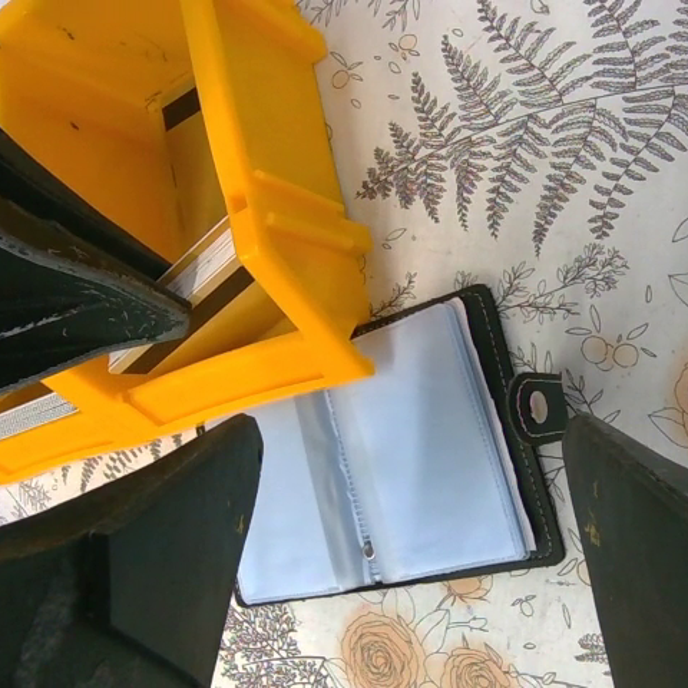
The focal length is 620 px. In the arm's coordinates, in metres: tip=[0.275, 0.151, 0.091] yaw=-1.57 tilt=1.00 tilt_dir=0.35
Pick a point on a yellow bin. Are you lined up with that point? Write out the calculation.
Yellow bin: pixel (80, 70)
Going straight down, the gripper lands at: (522, 409)
Error right in the image ≈ -0.185 m
Error up in the image ≈ 0.149 m
Image right, in the arm's axes = (cos(yaw), sin(yaw)) = (cos(-1.57), sin(-1.57)) = (0.001, -1.000)
Image up, in the arm's axes = (-sin(yaw), cos(yaw)) = (1.000, 0.001)
Move = error right × image right + error up × image up = -0.185 × (0.001, -1.000) + 0.149 × (1.000, 0.001) = (0.149, 0.185) m
Target = tip + move = (0.275, 0.151) + (0.149, 0.185) = (0.424, 0.336) m
Distance to move = √(0.149² + 0.185²) = 0.238 m
Lined up (within 0.02 m)? 0.238 ≥ 0.02, so no
